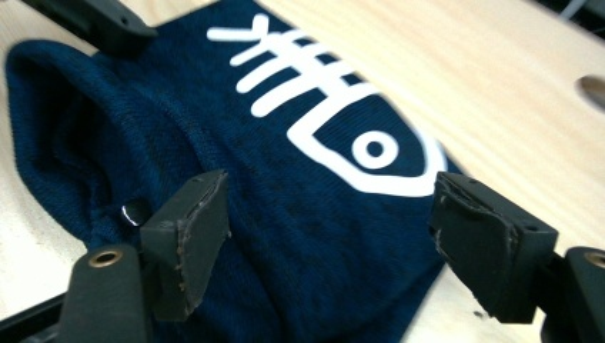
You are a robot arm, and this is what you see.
Not the pixel distance, the real one: how far is pixel (206, 157) from pixel (180, 156)? No need to be exact.
1 centimeter

Compute the depth of pixel (528, 275) in camera coordinates.
(A) 6 centimeters
(B) 3 centimeters
(C) 13 centimeters
A

Estimate depth: pixel (283, 63).
(A) 29 centimeters
(B) 10 centimeters
(C) 17 centimeters
C

Range to pixel (206, 157)?
(A) 6 centimeters
(B) 12 centimeters
(C) 2 centimeters
(D) 3 centimeters
B

